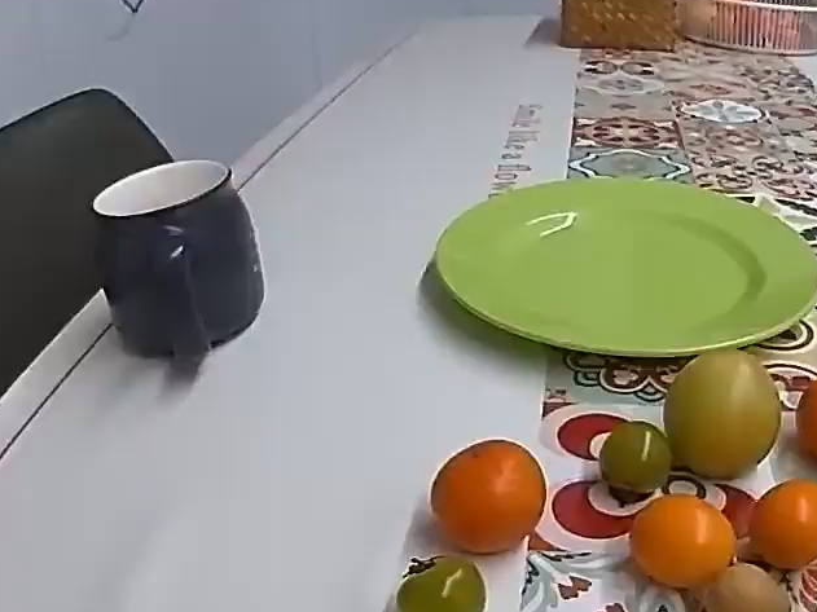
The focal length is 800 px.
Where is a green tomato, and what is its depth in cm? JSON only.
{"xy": [440, 598], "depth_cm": 25.0}
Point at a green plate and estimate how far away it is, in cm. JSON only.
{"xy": [578, 265], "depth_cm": 46.2}
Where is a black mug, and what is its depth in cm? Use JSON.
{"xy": [181, 277], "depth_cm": 36.2}
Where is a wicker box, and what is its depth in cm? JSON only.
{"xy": [606, 1], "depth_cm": 96.8}
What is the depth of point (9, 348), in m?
0.447
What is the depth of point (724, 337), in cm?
37.3
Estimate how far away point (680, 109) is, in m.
0.758
